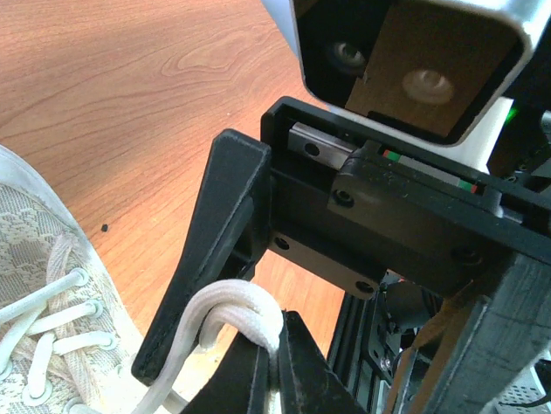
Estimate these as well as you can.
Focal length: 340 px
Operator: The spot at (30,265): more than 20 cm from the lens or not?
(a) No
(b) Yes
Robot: a
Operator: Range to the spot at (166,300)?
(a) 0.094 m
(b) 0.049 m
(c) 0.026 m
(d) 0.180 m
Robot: a
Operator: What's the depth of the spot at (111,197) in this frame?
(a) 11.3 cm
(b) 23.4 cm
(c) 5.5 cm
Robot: b
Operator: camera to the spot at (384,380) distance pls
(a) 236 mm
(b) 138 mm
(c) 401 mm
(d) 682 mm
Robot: c
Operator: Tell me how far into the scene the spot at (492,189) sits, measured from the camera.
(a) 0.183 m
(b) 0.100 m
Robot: b
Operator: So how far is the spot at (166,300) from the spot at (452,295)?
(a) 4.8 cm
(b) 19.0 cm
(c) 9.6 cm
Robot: c
